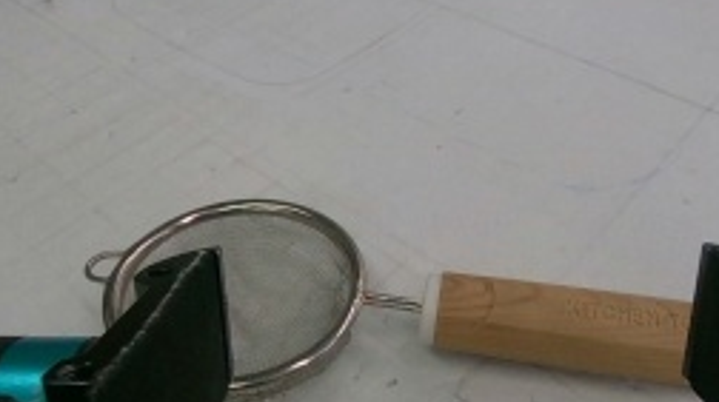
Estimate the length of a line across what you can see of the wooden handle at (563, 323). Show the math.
Real size ~ 1.9 cm
Endpoints: (558, 366), (568, 290)
Apparent size = sqrt((568 - 558)**2 + (366 - 290)**2) = 77 px
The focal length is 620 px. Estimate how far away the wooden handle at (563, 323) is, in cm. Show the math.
Depth = focal length * real size / apparent size = 620 * 1.9 / 77 = 15.3 cm
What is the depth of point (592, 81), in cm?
24.1
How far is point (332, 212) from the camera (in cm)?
20.2
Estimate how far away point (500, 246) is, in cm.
18.8
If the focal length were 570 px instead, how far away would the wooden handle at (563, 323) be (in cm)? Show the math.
Depth = focal length * real size / apparent size = 570 * 1.9 / 77 = 14.1 cm
